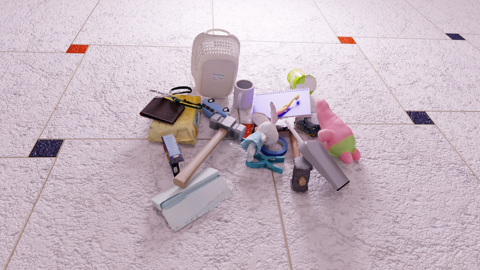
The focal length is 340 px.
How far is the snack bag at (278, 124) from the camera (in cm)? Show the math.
Endpoints: (253, 127), (295, 124)
True span ≈ 14.3 cm
Span in the image = sqrt((295 - 253)^2 + (127 - 124)^2) = 42 px
Distance from the camera = focal length * true span / span in the image = 340 * 14.3 / 42 = 115.8 cm
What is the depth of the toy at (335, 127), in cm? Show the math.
Endpoints: (315, 102), (358, 160)
True span ≈ 23.5 cm
Span in the image = sqrt((358 - 315)^2 + (160 - 102)^2) = 72 px
Distance from the camera = focal length * true span / span in the image = 340 * 23.5 / 72 = 111.0 cm
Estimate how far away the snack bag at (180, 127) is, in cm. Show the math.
Endpoints: (149, 129), (198, 129)
True span ≈ 17.0 cm
Span in the image = 198 - 149 = 49 px
Distance from the camera = focal length * true span / span in the image = 340 * 17.0 / 49 = 118.0 cm
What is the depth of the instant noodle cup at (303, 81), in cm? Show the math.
Endpoints: (287, 75), (316, 87)
True span ≈ 12.6 cm
Span in the image = sqrt((316 - 287)^2 + (87 - 75)^2) = 31 px
Distance from the camera = focal length * true span / span in the image = 340 * 12.6 / 31 = 138.2 cm
